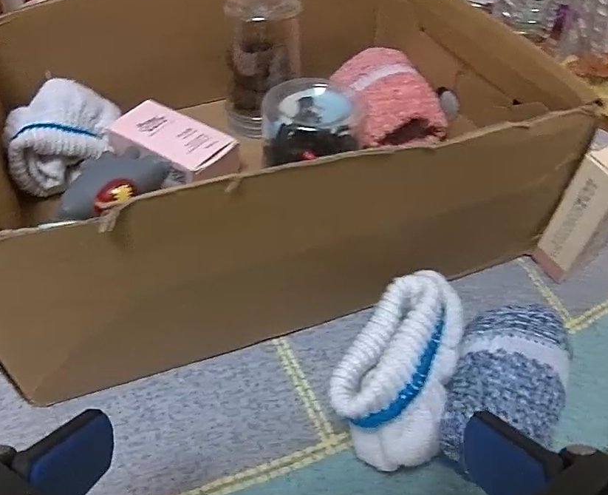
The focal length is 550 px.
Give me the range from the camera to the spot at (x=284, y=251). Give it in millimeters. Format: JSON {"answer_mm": 207}
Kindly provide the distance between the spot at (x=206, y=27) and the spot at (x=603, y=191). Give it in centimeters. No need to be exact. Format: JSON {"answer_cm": 27}
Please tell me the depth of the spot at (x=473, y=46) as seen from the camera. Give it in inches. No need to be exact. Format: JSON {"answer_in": 12}
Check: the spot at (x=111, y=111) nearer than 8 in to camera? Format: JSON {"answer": false}
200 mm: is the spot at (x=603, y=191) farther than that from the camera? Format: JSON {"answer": true}
